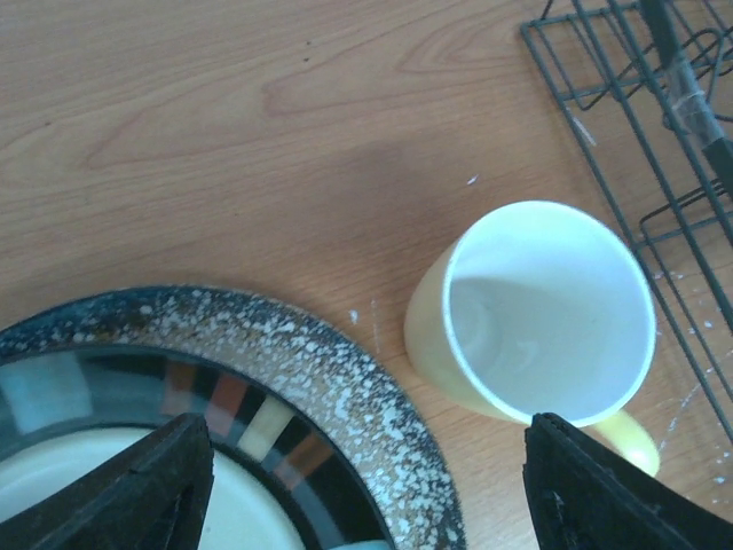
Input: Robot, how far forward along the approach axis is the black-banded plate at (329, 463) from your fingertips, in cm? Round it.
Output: 5 cm
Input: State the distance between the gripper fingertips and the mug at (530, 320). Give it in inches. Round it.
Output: 6 in
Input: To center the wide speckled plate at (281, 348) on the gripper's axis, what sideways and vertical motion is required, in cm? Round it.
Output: left by 4 cm / down by 6 cm
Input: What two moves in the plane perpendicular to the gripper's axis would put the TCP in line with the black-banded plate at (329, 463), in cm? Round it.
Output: left by 1 cm / down by 6 cm
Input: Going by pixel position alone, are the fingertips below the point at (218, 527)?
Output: no
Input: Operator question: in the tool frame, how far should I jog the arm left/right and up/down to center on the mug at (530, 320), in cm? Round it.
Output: right by 8 cm / down by 4 cm
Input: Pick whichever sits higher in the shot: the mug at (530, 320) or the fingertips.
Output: the mug at (530, 320)
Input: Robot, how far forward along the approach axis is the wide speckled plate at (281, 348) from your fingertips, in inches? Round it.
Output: 5 in
